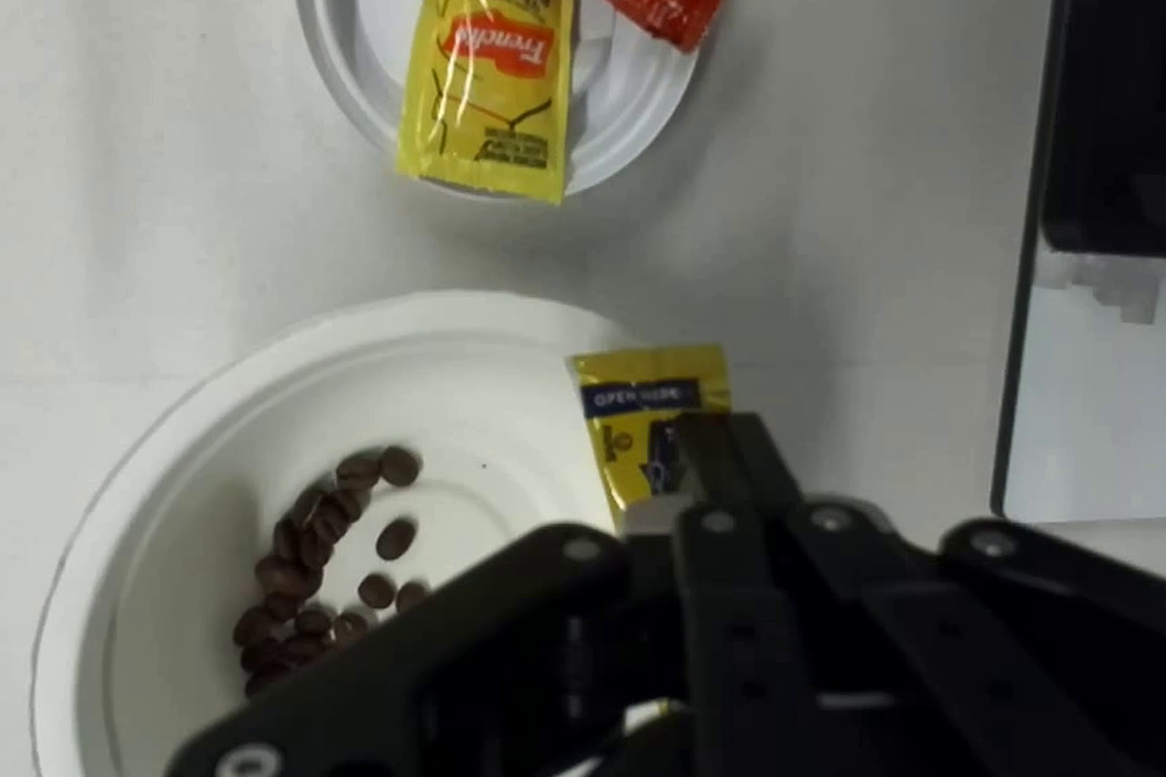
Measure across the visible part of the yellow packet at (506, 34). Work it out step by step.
True size ≈ 3.4 cm
Opposite edges: (415, 25), (573, 42)
Size in pixels = √((573 − 415)² + (42 − 25)²) = 159 px
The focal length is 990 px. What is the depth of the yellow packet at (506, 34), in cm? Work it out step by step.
Distance from the camera = focal length × true size ÷ size in pixels = 990 × 3.4 ÷ 159 = 21.2 cm
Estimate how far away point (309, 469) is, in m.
0.23
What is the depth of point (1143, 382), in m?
0.29
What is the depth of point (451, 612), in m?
0.11
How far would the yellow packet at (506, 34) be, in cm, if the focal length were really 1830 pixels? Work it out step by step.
Distance from the camera = focal length × true size ÷ size in pixels = 1830 × 3.4 ÷ 159 = 39.1 cm
